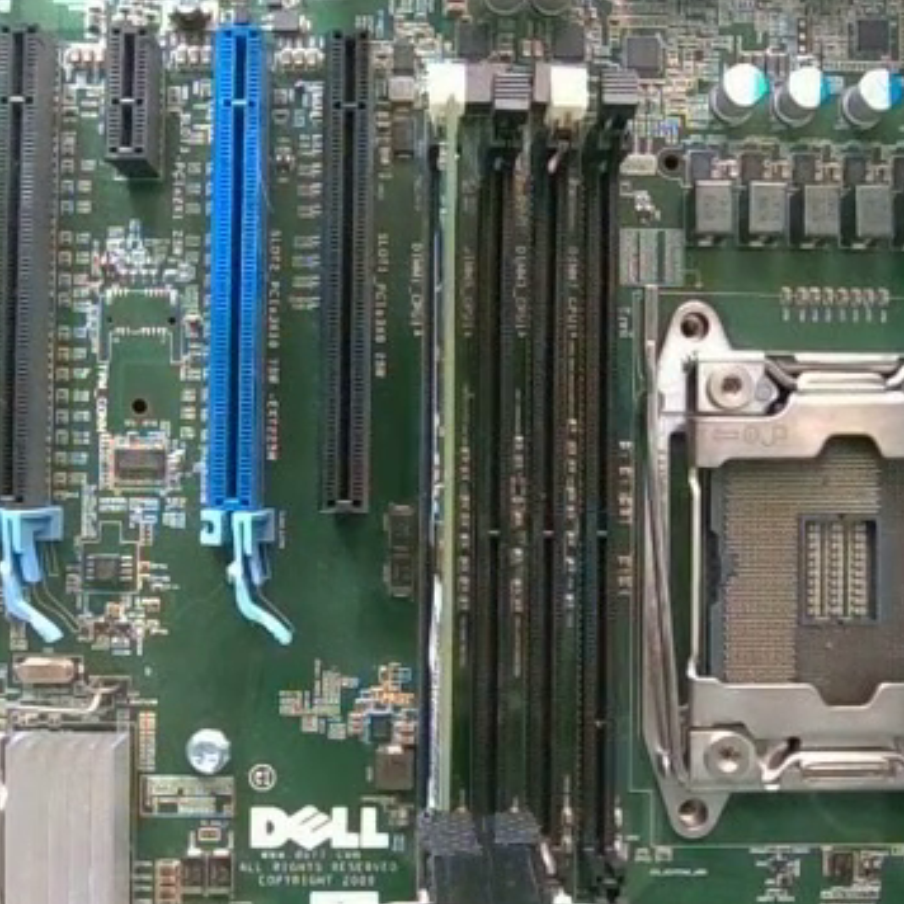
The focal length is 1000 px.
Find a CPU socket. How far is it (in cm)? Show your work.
Location: (844, 575)
Endpoints: (849, 354), (853, 791)
Apparent span = √((853 - 849)² + (791 - 354)²) = 437 px
Physical span ≈ 8.5 cm
Depth = focal length × physical span / apparent span = 1000 × 8.5 / 437 = 19.5 cm
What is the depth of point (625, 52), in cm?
20.0
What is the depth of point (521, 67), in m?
0.199
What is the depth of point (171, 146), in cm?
19.7
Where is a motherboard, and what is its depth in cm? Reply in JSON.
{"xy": [313, 369], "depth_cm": 19.7}
